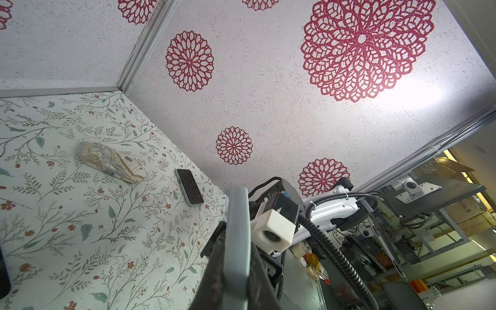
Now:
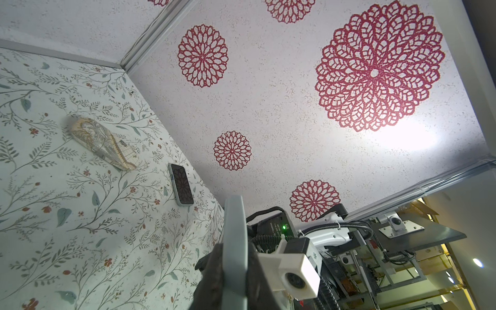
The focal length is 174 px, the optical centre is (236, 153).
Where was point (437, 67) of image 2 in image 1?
[429, 16]
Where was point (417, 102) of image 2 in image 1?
[413, 59]
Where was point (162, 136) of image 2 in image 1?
[165, 145]
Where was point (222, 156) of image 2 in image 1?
[226, 153]
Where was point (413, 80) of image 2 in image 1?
[405, 37]
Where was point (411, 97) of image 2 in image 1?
[406, 55]
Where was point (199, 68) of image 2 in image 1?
[188, 73]
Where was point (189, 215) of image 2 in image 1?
[201, 213]
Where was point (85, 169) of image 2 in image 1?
[98, 188]
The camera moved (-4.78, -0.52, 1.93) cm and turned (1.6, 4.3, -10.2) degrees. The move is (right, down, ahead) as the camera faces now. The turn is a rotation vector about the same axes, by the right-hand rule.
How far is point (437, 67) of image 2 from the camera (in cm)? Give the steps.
Match in image 1: (429, 16)
Lens distortion: small, but non-square pixels can throw off triangulation
Depth ~ 56.4 cm
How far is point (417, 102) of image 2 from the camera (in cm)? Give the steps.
Match in image 1: (413, 59)
Lens distortion: small, but non-square pixels can throw off triangulation
Depth ~ 60.2 cm
